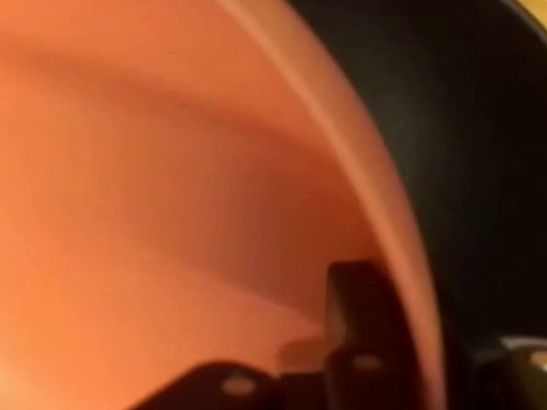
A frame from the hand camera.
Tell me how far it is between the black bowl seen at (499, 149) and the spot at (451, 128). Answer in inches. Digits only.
0.5
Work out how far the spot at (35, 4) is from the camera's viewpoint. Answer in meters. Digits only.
0.174
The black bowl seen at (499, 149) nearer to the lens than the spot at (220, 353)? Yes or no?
no
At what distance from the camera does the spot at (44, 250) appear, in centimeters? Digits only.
21.0
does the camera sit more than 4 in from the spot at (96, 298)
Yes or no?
yes
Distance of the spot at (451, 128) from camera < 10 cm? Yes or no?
no
